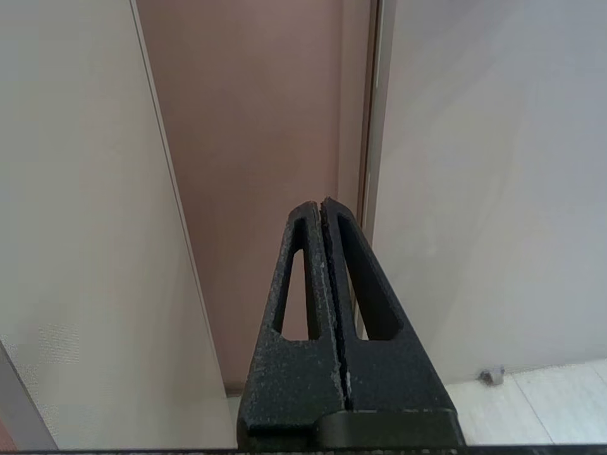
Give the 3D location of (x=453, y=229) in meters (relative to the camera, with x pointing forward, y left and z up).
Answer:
(0.702, -0.250, -0.004)

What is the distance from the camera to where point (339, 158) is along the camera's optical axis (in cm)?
64.0

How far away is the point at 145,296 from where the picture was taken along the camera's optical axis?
1.206ft

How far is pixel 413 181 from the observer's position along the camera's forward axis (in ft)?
2.08

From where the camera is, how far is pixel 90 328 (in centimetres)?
24.9

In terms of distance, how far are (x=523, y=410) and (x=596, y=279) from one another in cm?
33.0

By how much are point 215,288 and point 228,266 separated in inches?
2.42

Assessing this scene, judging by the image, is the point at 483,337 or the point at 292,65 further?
the point at 483,337

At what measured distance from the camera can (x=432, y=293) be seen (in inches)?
30.97

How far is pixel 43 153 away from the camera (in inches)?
8.30

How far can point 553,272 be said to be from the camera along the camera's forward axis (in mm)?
801

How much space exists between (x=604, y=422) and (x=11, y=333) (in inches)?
44.50

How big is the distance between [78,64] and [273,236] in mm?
489

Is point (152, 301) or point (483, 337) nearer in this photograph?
point (152, 301)

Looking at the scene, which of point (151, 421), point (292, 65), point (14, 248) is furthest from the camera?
point (292, 65)

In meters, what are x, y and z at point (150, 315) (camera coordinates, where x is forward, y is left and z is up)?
(0.376, 0.143, -0.082)

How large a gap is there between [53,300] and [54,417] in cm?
5.9

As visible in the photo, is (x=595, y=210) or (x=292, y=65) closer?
(x=292, y=65)

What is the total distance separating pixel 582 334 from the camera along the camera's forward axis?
0.94 metres

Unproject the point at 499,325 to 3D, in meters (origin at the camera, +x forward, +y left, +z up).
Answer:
(0.875, -0.408, -0.205)

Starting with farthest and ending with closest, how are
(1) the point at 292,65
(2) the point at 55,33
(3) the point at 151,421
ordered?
(1) the point at 292,65 > (3) the point at 151,421 > (2) the point at 55,33

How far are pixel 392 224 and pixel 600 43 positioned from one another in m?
0.36

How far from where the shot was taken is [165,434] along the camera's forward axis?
388 mm
